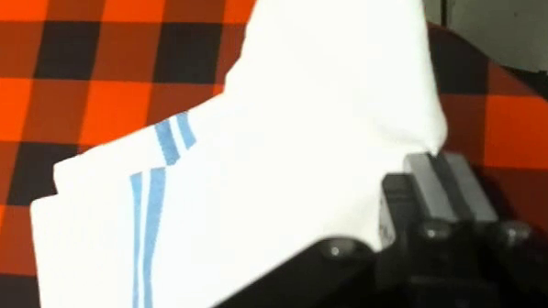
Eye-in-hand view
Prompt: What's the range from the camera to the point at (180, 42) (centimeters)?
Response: 43.2

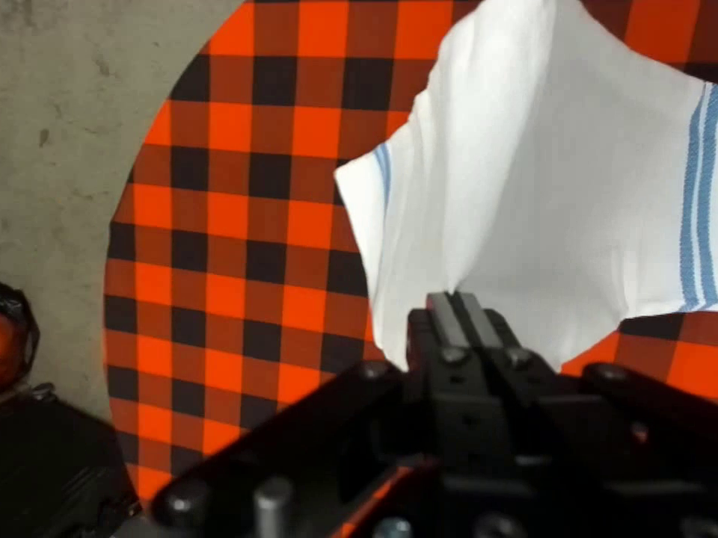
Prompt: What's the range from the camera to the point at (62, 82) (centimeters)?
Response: 144.2

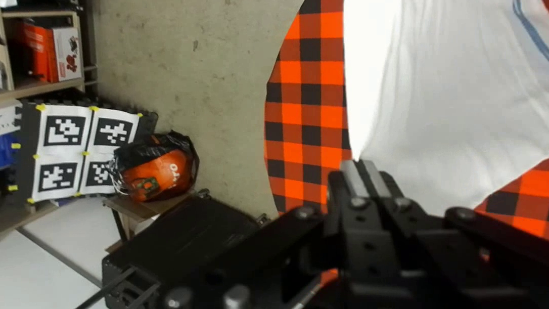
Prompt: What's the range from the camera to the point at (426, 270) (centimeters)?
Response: 10.0

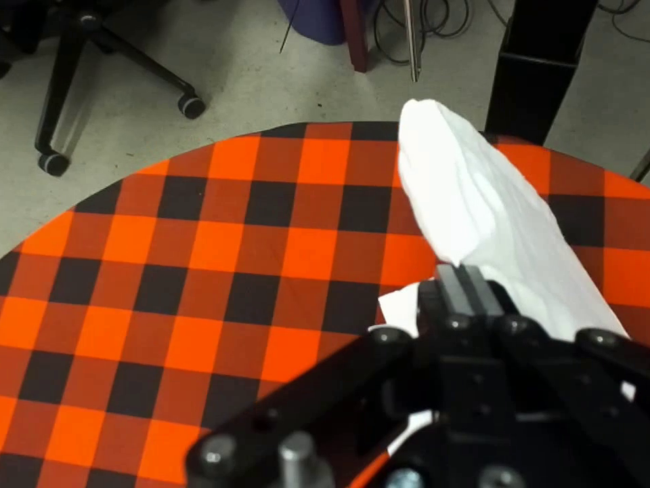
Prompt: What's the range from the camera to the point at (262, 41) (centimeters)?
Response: 146.1

